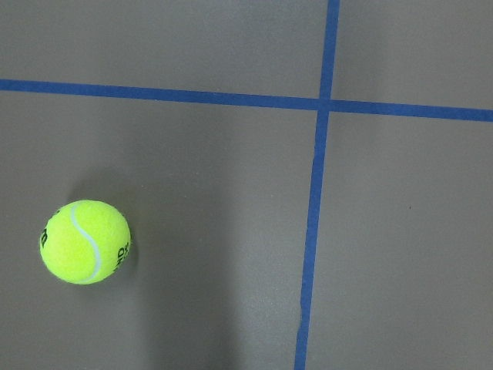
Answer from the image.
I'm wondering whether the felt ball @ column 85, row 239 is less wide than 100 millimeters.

yes

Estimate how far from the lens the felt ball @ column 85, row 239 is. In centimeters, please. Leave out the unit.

27.0

